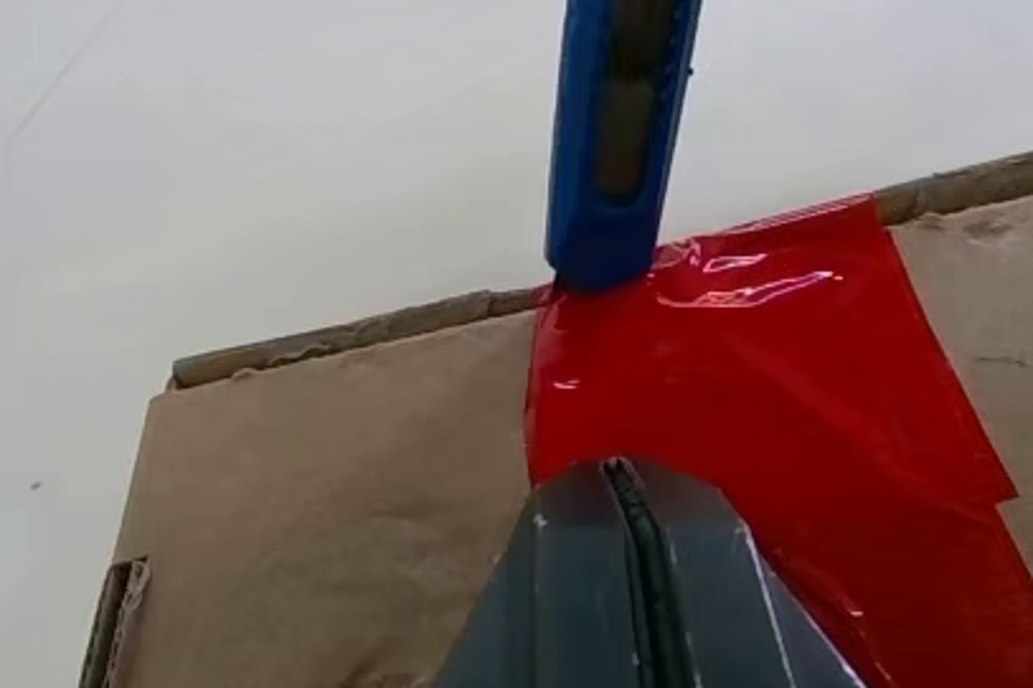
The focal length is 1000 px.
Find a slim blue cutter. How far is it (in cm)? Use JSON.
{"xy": [625, 46], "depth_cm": 9.9}
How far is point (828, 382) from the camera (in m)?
0.109
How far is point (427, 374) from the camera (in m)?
0.122
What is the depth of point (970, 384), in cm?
10.8
